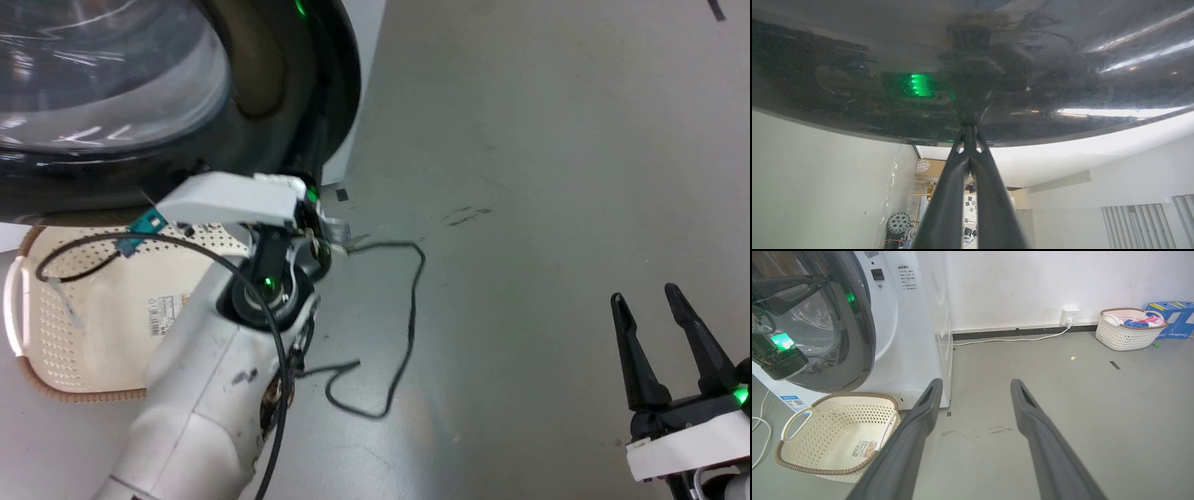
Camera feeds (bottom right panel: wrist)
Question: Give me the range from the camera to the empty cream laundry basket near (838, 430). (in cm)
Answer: About 59.4cm

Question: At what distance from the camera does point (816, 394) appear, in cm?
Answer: About 56.4cm

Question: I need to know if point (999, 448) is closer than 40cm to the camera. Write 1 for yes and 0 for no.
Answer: 0

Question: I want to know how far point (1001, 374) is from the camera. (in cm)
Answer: About 81.5cm

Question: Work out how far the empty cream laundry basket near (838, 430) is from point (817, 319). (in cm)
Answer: About 39.2cm

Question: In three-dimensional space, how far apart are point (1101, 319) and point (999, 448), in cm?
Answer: About 93.3cm

